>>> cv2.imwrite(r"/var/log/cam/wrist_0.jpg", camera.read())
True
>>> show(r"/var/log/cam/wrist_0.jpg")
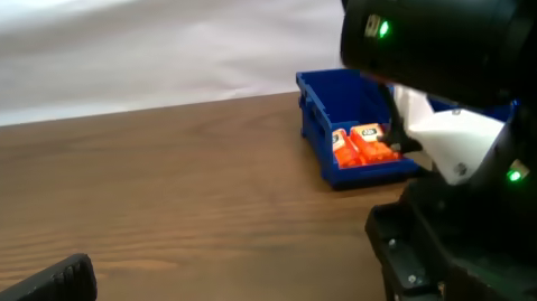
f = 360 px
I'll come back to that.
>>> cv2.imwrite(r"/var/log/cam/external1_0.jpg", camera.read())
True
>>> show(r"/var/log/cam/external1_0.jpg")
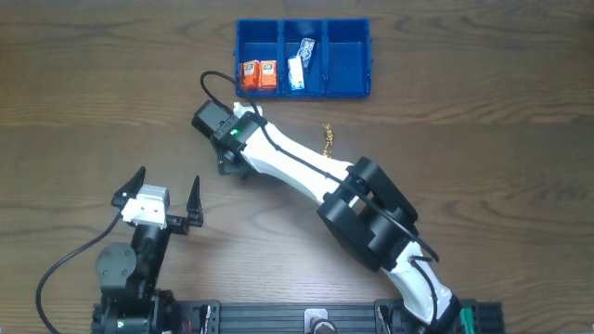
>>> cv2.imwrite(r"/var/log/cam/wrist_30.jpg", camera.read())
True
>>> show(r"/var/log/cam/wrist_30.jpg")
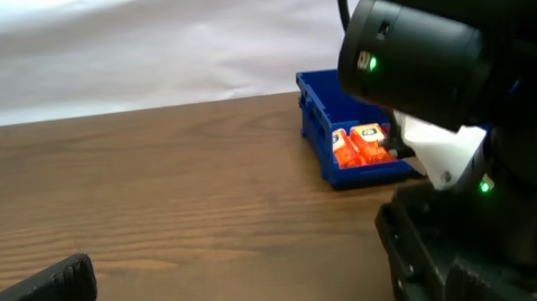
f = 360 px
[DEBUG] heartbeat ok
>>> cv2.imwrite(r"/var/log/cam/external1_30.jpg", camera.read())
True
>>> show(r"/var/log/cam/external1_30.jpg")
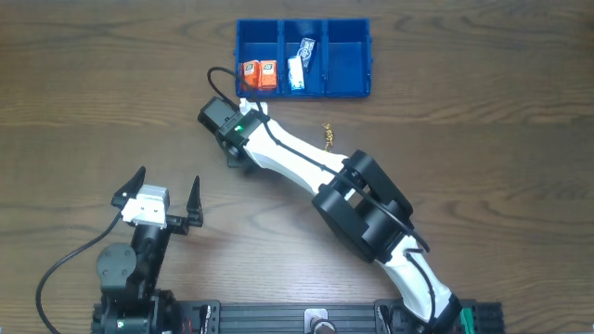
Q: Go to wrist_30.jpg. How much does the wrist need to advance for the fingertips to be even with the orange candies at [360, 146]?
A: ~0.302 meters.
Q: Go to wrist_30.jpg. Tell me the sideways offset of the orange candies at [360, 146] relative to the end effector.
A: Right by 0.091 meters.
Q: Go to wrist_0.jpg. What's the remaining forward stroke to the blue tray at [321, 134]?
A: ~0.301 meters.
